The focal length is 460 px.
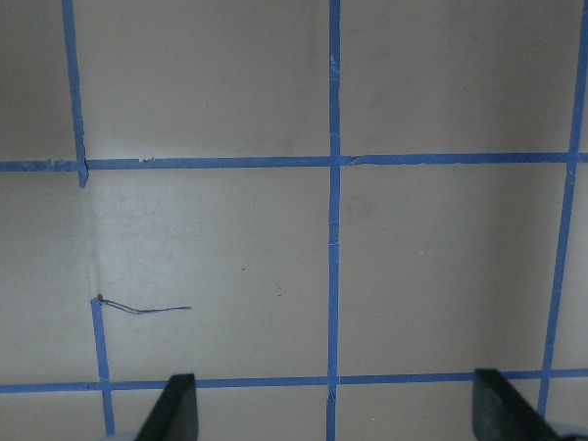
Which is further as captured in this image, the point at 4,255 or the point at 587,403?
the point at 587,403

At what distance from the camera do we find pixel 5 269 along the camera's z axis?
467 millimetres

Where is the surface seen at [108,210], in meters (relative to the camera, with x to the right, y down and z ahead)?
(-0.185, -0.010, 0.455)

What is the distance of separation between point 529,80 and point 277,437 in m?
0.461

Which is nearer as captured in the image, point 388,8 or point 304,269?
point 388,8

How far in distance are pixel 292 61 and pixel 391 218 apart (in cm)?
18.2

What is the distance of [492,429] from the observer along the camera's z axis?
13.0 cm

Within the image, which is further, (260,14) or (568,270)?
(568,270)

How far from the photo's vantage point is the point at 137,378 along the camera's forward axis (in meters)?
0.497

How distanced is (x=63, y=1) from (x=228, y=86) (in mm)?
165

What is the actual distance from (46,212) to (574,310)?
1.844 feet

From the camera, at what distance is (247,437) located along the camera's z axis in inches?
20.35

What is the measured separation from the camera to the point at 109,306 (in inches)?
18.82

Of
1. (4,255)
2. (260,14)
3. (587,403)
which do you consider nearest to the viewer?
(260,14)

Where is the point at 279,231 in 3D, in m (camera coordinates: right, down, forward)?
(-0.014, 0.011, 0.464)

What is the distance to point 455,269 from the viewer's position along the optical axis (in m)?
0.478

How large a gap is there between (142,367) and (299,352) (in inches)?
6.69

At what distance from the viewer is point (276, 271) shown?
474mm

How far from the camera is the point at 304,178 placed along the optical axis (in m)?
0.453

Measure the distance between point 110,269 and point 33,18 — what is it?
24.6cm

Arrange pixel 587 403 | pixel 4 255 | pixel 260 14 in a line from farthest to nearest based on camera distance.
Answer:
pixel 587 403, pixel 4 255, pixel 260 14

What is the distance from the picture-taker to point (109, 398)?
1.644 ft

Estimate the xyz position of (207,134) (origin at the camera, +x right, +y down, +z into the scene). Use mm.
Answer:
(-84, -83, 441)
